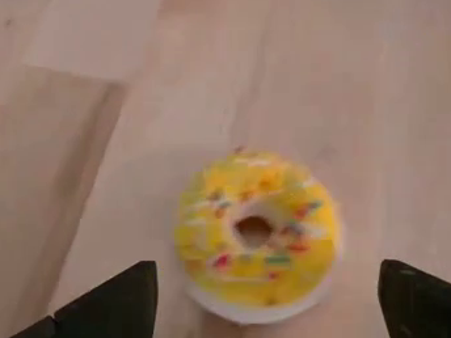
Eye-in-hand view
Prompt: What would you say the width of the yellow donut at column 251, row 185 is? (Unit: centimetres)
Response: The span of the yellow donut at column 251, row 185 from edge to edge is 4.7 cm.

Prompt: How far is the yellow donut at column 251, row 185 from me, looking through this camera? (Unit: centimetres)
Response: The range from the camera to the yellow donut at column 251, row 185 is 12.4 cm.

